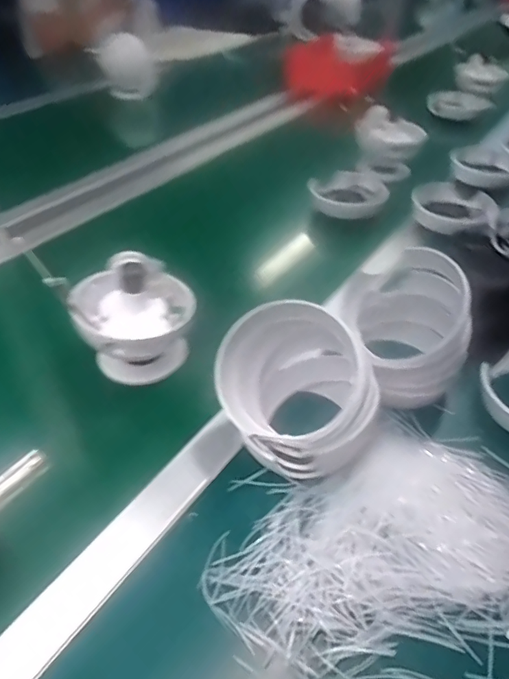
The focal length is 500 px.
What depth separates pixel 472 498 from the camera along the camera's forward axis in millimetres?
418

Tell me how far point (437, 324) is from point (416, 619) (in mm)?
286

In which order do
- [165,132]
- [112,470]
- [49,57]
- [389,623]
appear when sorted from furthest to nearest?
[49,57] → [165,132] → [112,470] → [389,623]

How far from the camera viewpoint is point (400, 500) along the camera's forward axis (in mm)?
412

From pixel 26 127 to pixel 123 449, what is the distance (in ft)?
2.599

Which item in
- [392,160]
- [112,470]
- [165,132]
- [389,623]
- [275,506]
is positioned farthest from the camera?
[165,132]

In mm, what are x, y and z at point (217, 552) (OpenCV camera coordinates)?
(-29, 163, 385)

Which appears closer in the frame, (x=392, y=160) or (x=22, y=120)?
(x=392, y=160)

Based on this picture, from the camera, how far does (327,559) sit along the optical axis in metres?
0.373

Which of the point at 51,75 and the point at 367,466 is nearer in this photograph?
the point at 367,466

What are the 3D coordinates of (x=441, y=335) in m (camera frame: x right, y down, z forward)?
(0.199, -0.005, 0.534)

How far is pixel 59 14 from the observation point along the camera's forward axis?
169.8 cm

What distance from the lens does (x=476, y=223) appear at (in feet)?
2.340

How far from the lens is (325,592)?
1.171ft

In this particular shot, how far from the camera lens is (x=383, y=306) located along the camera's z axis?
530 millimetres

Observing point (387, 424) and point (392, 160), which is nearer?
point (387, 424)

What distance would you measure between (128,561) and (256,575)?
0.208 meters

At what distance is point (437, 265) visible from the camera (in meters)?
0.479

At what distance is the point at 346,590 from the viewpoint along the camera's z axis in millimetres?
357

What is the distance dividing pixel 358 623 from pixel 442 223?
21.75 inches

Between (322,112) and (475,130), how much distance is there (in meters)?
0.365

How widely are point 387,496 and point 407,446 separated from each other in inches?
2.35

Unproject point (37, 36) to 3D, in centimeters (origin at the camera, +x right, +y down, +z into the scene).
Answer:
(-74.8, -104.6, 173.1)
